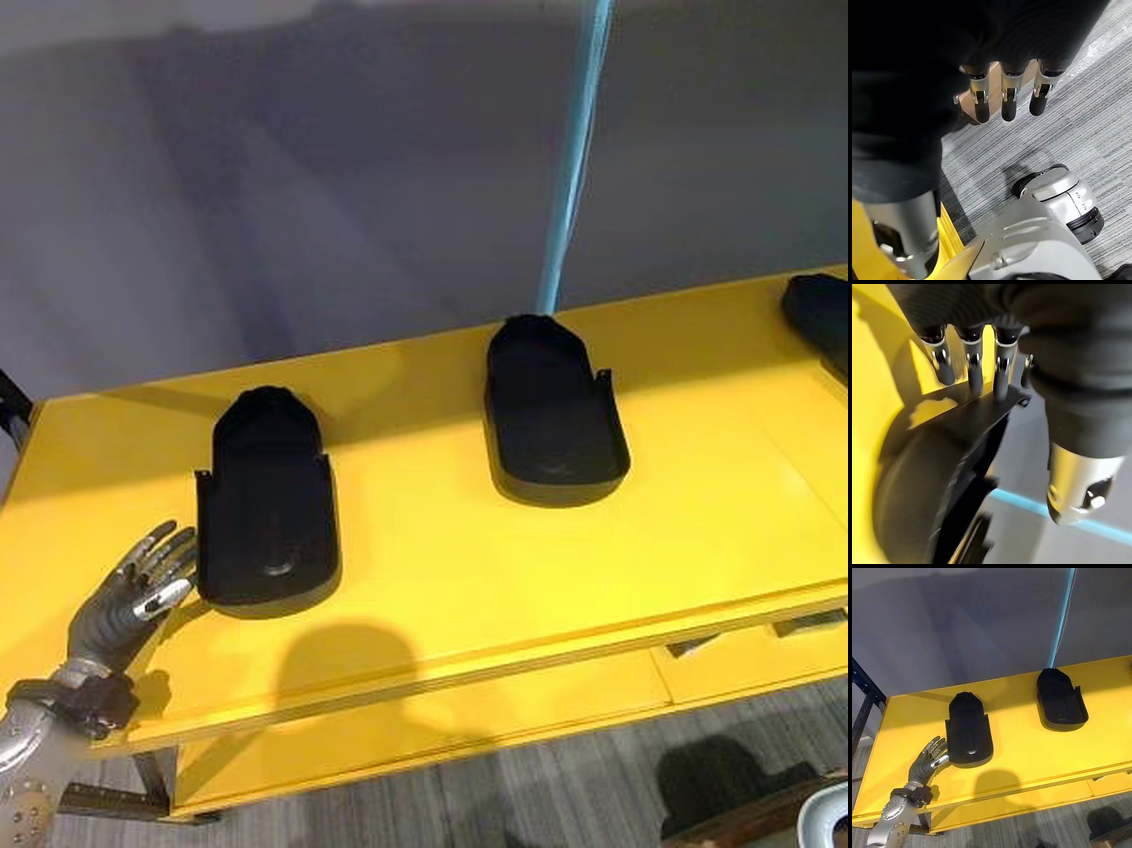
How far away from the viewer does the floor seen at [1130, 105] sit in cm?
49.5 centimeters
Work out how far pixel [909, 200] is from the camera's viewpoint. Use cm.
6.8 centimeters
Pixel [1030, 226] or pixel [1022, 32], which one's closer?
pixel [1022, 32]
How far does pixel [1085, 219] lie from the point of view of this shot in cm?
25.9 centimeters
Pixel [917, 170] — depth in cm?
6.4 centimeters
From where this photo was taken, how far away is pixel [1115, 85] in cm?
51.2 centimeters
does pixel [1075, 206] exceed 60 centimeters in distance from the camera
no
